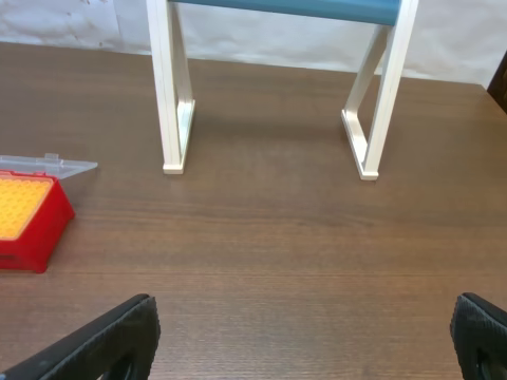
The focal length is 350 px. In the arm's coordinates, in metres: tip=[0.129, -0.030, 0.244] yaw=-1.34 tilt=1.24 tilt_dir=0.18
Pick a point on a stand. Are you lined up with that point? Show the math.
Stand: pixel (171, 74)
Going straight down, the gripper lands: below the image
Offset right in the image ≈ -0.147 m
Offset up in the image ≈ 0.333 m
Image right, in the arm's axes = (cos(yaw), sin(yaw)) = (cos(-1.34), sin(-1.34)) = (0.229, -0.973)
Image up, in the arm's axes = (-sin(yaw), cos(yaw)) = (0.973, 0.229)
Move = offset right * image right + offset up * image up = -0.147 * (0.229, -0.973) + 0.333 * (0.973, 0.229) = (0.290, 0.219) m
New position = tip + move = (0.129, -0.030) + (0.290, 0.219) = (0.419, 0.189) m
Length of the move = sqrt(0.290^2 + 0.219^2) = 0.363 m
Lined up (within 0.02 m)? 0.363 >= 0.02, so no
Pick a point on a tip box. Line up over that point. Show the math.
Tip box: pixel (11, 215)
Going straight down, the gripper lands: below the image
Offset right in the image ≈ -0.264 m
Offset up in the image ≈ 0.163 m
Image right, in the arm's axes = (cos(yaw), sin(yaw)) = (cos(-1.34), sin(-1.34)) = (0.229, -0.973)
Image up, in the arm's axes = (-sin(yaw), cos(yaw)) = (0.973, 0.229)
Move = offset right * image right + offset up * image up = -0.264 * (0.229, -0.973) + 0.163 * (0.973, 0.229) = (0.098, 0.294) m
New position = tip + move = (0.129, -0.030) + (0.098, 0.294) = (0.227, 0.264) m
Length of the move = sqrt(0.098^2 + 0.294^2) = 0.310 m
Lined up to begin with (within 0.02 m)? 0.310 >= 0.02, so no
